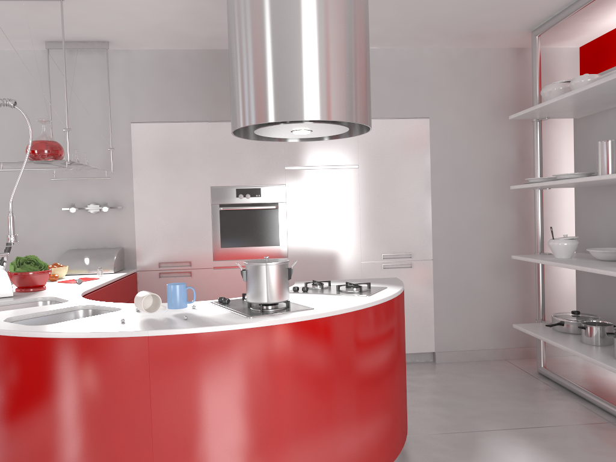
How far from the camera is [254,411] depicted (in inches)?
77.8

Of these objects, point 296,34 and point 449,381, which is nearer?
point 296,34

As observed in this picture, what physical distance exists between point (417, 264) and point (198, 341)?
282 centimetres

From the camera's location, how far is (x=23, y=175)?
413 cm

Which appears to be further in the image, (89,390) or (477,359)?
(477,359)

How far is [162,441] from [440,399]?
2.24m

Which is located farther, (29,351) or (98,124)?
(98,124)

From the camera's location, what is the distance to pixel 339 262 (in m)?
4.36

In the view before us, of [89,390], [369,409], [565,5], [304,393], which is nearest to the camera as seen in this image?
[89,390]

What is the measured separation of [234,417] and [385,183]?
2.80 m

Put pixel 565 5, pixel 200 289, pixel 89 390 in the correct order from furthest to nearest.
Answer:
pixel 200 289 → pixel 565 5 → pixel 89 390

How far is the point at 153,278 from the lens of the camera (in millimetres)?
4235

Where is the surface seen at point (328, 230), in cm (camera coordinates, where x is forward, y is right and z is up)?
(434, 16, 0)

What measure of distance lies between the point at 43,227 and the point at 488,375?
362 cm

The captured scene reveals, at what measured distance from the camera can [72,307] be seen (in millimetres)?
2461

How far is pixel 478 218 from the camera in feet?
14.6

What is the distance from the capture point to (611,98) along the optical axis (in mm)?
3253

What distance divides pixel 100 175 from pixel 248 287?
8.29ft

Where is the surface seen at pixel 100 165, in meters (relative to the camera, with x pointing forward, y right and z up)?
(4.17, -1.63, 0.52)

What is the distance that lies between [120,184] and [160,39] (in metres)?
1.15

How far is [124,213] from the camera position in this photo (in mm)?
4201

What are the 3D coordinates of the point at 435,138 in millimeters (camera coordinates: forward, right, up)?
(4394, 1048, 766)

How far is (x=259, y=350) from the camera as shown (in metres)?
1.98
